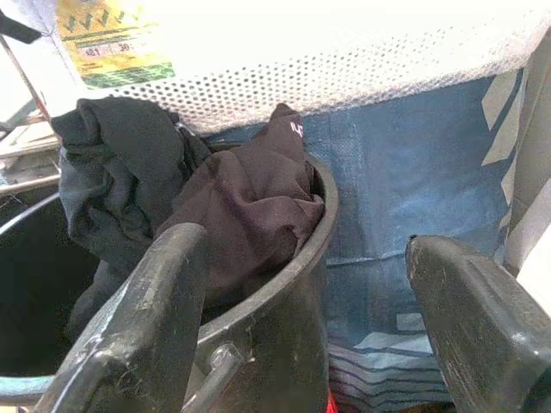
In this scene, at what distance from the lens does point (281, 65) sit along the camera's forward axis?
349 millimetres

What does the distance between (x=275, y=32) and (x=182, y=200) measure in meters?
0.181

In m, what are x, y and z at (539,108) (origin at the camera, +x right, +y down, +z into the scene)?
(0.433, -0.165, 0.571)

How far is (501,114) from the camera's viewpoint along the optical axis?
0.470 meters

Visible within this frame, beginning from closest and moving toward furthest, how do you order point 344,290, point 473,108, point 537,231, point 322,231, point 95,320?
point 95,320, point 322,231, point 473,108, point 344,290, point 537,231

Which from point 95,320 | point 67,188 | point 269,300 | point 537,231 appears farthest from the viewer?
point 537,231

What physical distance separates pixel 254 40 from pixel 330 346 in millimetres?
468

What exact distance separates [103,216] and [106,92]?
0.123m

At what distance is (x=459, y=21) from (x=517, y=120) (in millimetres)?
201

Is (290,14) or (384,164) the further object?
(384,164)

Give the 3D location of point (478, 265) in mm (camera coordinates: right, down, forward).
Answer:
(42, 12, 73)

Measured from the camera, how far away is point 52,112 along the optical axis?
14.25 inches

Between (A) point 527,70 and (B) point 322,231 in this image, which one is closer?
(B) point 322,231

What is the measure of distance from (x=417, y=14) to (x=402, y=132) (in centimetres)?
13.3

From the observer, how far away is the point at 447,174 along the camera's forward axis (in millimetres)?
477

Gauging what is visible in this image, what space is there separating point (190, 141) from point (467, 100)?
0.350 m

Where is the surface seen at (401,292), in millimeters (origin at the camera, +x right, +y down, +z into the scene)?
(186, 128, 521)

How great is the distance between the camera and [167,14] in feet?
0.987

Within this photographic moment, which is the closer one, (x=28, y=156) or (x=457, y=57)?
(x=457, y=57)

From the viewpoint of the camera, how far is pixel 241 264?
250 millimetres

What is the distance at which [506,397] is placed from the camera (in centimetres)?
6.1

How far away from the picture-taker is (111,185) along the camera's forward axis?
0.311 metres

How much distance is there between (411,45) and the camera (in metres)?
0.366
